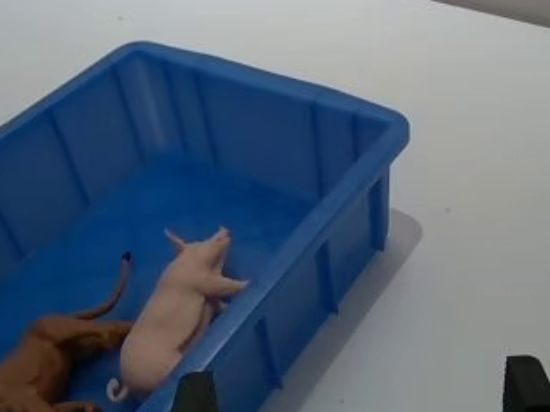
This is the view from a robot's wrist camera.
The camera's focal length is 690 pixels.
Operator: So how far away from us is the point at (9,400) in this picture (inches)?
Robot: 10.8
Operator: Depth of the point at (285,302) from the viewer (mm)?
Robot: 279
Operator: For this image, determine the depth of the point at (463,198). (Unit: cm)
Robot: 37.6
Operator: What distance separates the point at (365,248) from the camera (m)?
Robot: 0.339
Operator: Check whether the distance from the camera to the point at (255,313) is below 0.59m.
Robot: yes
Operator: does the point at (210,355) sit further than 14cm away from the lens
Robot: yes
